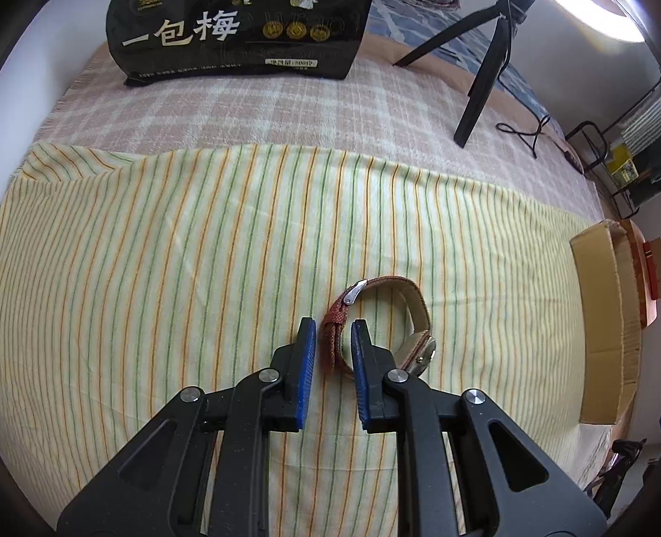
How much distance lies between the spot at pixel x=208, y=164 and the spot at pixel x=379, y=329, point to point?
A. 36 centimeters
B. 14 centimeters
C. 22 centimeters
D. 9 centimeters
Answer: B
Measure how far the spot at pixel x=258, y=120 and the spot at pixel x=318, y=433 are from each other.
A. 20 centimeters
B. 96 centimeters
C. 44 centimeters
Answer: A
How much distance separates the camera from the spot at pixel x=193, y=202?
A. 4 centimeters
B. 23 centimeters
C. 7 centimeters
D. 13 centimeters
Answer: D
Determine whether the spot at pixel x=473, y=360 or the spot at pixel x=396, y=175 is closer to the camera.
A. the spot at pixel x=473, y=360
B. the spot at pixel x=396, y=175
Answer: A
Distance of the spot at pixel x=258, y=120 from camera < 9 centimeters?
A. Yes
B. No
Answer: B
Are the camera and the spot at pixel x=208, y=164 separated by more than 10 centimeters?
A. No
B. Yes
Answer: B
